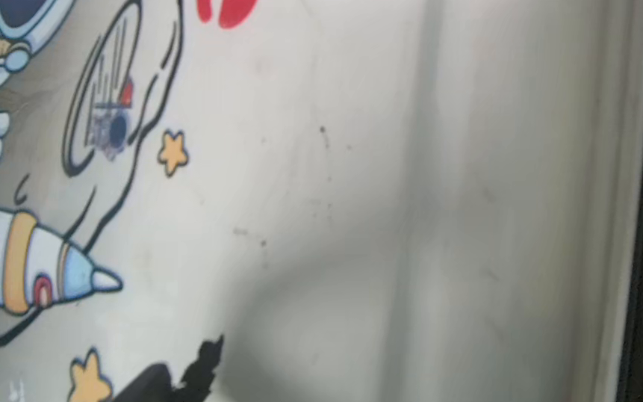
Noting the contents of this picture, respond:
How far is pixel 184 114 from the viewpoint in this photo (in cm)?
12.1

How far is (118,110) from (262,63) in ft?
0.165

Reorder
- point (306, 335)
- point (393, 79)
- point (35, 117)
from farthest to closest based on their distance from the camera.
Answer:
point (35, 117) > point (306, 335) > point (393, 79)

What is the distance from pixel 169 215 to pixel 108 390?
0.156 ft

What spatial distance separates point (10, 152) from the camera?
165 mm

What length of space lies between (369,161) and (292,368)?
43 mm

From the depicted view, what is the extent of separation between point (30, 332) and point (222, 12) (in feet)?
0.347

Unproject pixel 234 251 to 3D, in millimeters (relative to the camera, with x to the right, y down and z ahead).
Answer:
(-18, 9, 116)

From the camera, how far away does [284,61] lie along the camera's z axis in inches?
3.97

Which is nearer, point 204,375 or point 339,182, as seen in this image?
point 339,182

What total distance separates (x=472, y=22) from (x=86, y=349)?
127mm

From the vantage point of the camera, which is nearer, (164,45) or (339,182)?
(339,182)

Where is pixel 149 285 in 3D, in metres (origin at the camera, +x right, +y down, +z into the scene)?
(-0.039, 0.017, 0.134)

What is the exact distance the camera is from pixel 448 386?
0.298 ft

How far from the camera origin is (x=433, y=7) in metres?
0.079

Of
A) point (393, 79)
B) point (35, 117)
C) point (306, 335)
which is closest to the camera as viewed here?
point (393, 79)

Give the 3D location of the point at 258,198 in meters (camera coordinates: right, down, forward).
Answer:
(-0.012, -0.001, 0.110)

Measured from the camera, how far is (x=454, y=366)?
0.090 metres

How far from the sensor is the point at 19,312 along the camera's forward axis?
167 mm

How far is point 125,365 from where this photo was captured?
0.141 m

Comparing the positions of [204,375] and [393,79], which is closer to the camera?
[393,79]

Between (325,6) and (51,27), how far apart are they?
10.0cm

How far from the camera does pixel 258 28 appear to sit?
10.5cm
